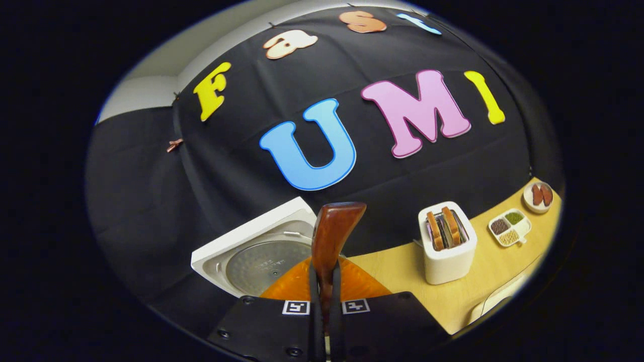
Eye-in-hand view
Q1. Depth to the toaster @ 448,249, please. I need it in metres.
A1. 0.232

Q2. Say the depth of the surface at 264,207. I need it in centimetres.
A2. 64.1

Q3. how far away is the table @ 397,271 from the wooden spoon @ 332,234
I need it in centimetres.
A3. 47.7

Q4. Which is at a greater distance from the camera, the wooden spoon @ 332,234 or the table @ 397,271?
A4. table

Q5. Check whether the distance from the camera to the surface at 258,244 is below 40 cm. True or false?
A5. true

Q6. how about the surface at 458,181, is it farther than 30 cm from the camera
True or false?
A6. true

